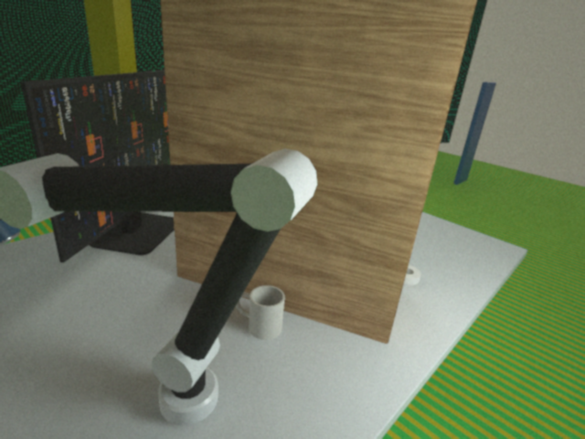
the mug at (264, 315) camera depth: 0.67 m
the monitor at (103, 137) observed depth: 0.81 m
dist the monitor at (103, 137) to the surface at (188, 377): 0.58 m
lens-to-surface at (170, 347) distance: 0.49 m
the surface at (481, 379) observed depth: 1.47 m
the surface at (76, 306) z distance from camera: 0.73 m
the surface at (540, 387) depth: 1.45 m
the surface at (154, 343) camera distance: 0.66 m
